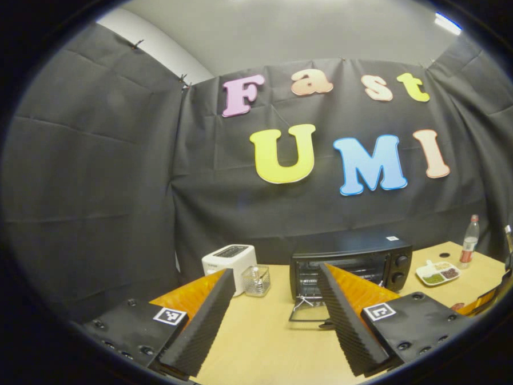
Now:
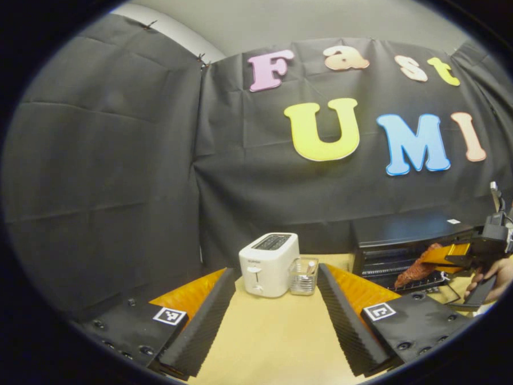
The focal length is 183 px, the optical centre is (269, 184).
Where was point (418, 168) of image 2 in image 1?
[372, 188]
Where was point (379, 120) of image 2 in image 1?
[336, 144]
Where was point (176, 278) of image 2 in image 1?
[154, 281]
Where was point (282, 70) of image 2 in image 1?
[252, 95]
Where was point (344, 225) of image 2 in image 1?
[297, 239]
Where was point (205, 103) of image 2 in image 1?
[183, 126]
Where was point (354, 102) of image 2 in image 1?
[312, 127]
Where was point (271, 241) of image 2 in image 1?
[231, 251]
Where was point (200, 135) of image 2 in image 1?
[177, 156]
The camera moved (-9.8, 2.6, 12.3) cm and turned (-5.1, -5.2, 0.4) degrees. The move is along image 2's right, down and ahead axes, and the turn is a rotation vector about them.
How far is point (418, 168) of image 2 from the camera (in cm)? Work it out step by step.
In image 1: (372, 188)
Lens distortion: too large to triangulate
Depth by eye ≈ 62.2 cm
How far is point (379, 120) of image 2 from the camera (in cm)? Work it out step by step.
In image 1: (336, 144)
Lens distortion: too large to triangulate
Depth by eye ≈ 70.5 cm
